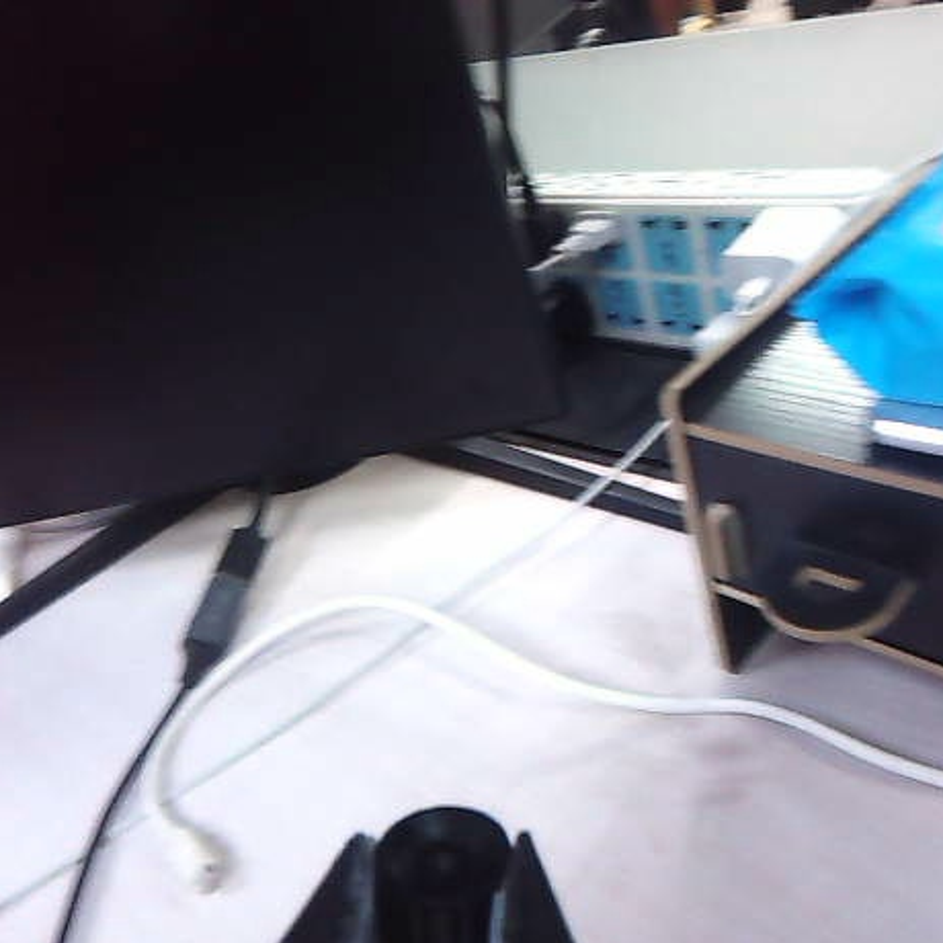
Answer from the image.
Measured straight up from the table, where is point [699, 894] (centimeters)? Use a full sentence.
Point [699, 894] is 0.0 cm above the table.

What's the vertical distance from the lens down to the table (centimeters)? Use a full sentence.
The camera is 25.6 cm above the table.

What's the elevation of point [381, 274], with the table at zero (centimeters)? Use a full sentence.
Measured up from the table, point [381, 274] is at 13.4 cm.

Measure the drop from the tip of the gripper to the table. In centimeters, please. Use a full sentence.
The fingertips are 17.7 cm off the table.

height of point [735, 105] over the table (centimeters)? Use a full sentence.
Measured up from the table, point [735, 105] is at 12.8 cm.

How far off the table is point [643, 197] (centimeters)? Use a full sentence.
Point [643, 197] is 9.3 cm above the table.

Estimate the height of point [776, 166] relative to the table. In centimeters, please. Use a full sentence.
Measured up from the table, point [776, 166] is at 9.7 cm.

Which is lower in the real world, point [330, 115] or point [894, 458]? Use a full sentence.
The one that's lower is point [894, 458].

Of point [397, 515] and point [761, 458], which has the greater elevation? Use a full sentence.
Of point [397, 515] and point [761, 458], point [761, 458] is higher.

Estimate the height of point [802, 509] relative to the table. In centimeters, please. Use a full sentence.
Relative to the table, the height of point [802, 509] is 8.9 cm.

